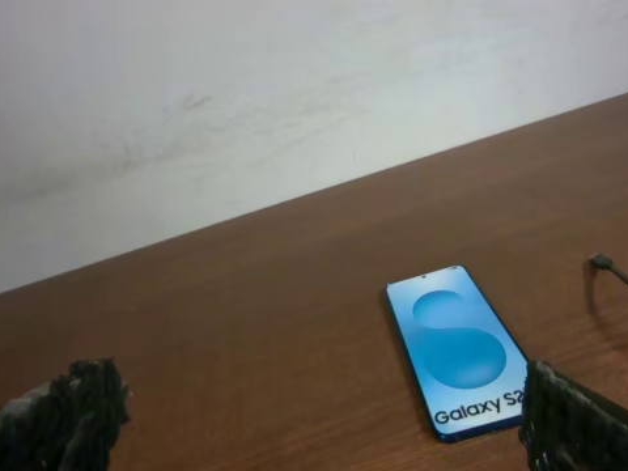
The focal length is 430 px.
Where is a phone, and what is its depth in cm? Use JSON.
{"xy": [467, 359], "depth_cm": 29.7}
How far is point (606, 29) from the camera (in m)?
0.603
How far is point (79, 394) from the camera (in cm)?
7.9
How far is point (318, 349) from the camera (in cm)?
35.3
